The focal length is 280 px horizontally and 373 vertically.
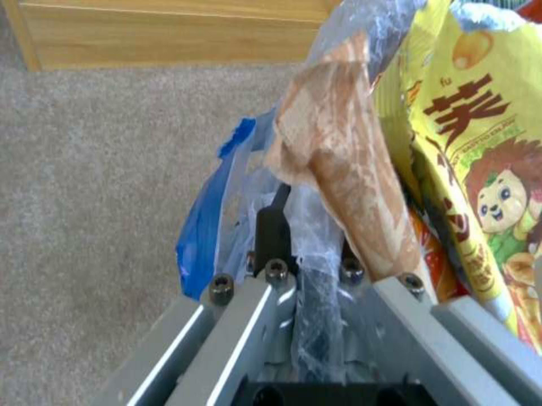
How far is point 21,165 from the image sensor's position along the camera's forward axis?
372 millimetres

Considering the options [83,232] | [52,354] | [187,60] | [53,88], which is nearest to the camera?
[52,354]

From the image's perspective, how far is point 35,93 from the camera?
408 millimetres

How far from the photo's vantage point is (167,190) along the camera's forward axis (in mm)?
437

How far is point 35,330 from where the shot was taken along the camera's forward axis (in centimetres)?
32.4

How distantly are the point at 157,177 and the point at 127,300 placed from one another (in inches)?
5.83

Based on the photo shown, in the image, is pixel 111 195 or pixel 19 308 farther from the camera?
pixel 111 195

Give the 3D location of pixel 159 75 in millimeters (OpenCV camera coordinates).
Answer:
(-202, -177, 499)

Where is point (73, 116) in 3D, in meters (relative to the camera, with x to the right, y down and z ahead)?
(-0.303, -0.102, 0.419)

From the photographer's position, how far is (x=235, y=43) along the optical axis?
552 millimetres

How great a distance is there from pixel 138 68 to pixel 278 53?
11.33 inches

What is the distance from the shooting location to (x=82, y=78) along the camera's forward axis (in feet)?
1.455

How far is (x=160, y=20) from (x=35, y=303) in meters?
0.354

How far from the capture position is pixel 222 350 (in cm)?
6.9

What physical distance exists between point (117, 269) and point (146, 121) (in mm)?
192

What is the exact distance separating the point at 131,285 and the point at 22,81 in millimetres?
286

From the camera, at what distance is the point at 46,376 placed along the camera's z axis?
31.4cm

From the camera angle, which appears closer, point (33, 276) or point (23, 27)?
point (33, 276)

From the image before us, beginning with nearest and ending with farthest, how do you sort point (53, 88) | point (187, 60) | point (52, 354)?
point (52, 354) < point (53, 88) < point (187, 60)

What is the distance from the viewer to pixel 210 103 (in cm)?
52.2

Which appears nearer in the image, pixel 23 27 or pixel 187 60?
pixel 23 27

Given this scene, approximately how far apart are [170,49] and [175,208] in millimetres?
228

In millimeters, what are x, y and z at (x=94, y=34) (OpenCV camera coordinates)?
(-269, -197, 418)
